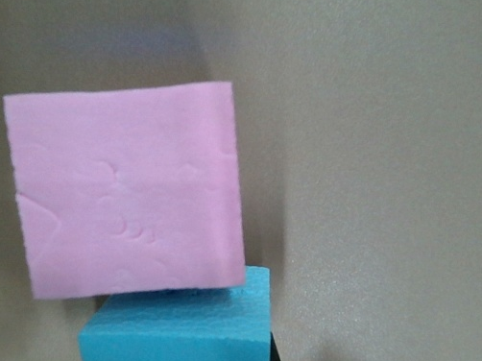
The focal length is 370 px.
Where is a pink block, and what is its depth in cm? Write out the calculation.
Position in the image: (129, 198)
Endpoints: (16, 198), (239, 182)
Span in pixels = √((239 − 16)² + (198 − 182)²) = 224 px
Real span ≈ 6.3 cm
Distance from the camera = focal length × real span / span in pixels = 370 × 6.3 / 224 = 10.4 cm
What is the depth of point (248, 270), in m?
0.152
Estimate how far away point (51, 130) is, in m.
0.103
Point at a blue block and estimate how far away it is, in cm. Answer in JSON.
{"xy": [175, 360], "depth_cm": 10.9}
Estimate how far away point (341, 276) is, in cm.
16.9
